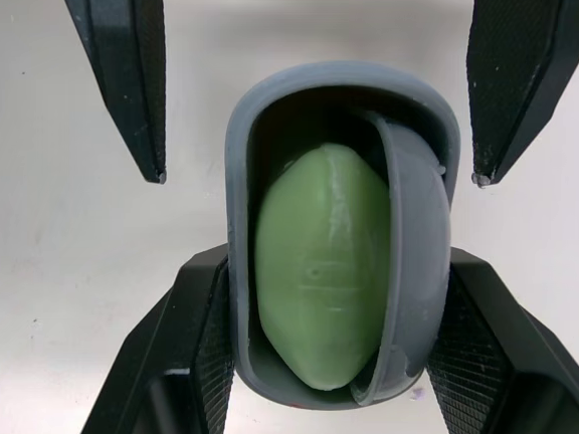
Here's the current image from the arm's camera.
**Estimate the distance between the camera and the spot at pixel (150, 20). Tell me briefly.**
Its depth is about 7.4 cm.

**What's the z-distance of the grey lid at (415, 244) from the camera? Tell me briefly.**
About 5.9 cm from the camera.

**distance camera the spot at pixel (348, 70)
Tell me briefly.**
Close to 6.3 cm.

**Quick one: depth of the spot at pixel (533, 327)? Tell me briefly.**
That's 6.2 cm.

**From the camera, how far is the spot at pixel (487, 109)? Tell me briefly.**
8.4 cm, roughly.

**What's the distance to the spot at pixel (422, 298) from the camera position? Tell me briefly.**
Roughly 6.2 cm from the viewpoint.

**How far away from the viewer does the spot at pixel (111, 4) sit? Tell me briefly.**
It's 6.7 cm away.

**Estimate the camera's range to the spot at pixel (453, 301). Tell me briefly.**
6.9 cm from the camera.

